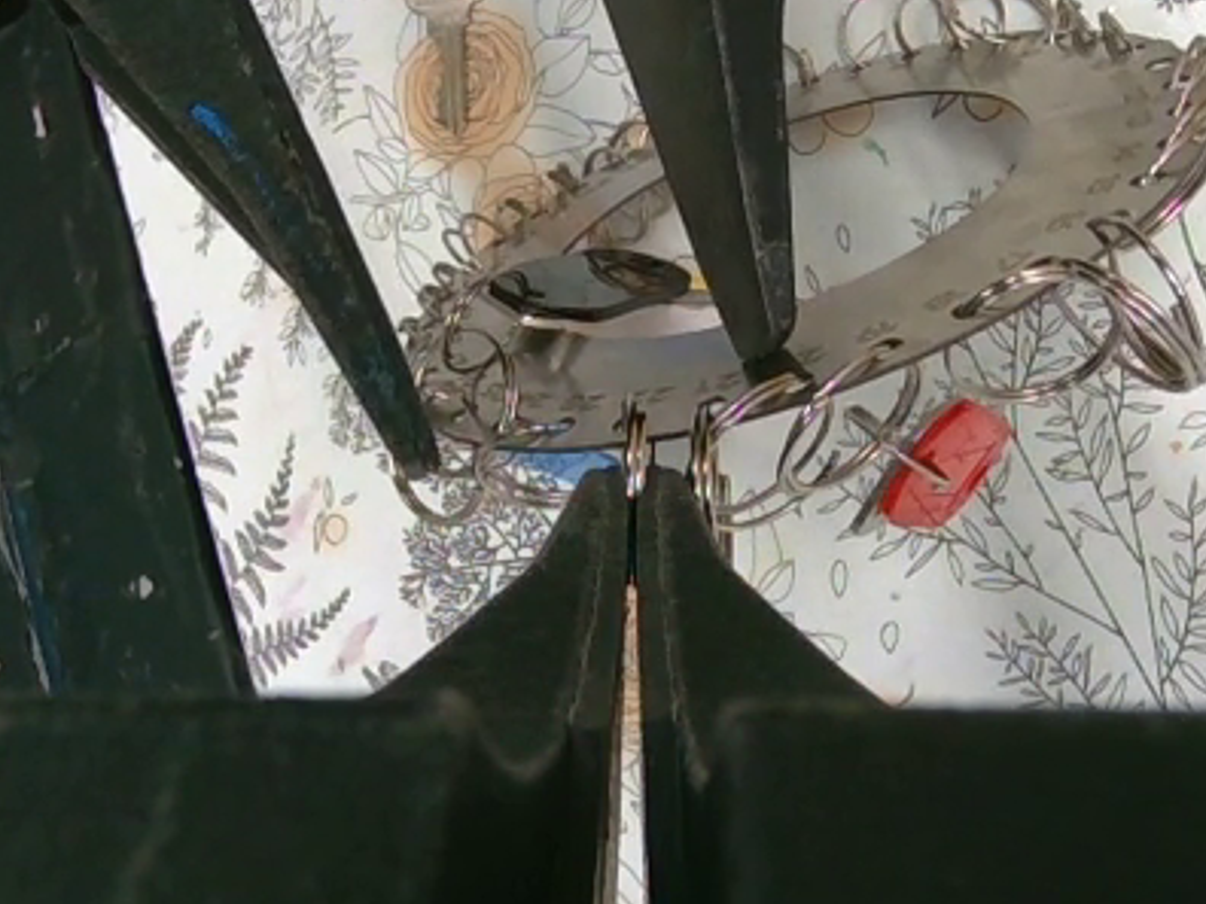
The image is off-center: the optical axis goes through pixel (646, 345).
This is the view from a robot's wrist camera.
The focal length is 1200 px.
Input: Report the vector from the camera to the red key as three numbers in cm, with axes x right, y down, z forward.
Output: [5.9, 1.7, 22.2]
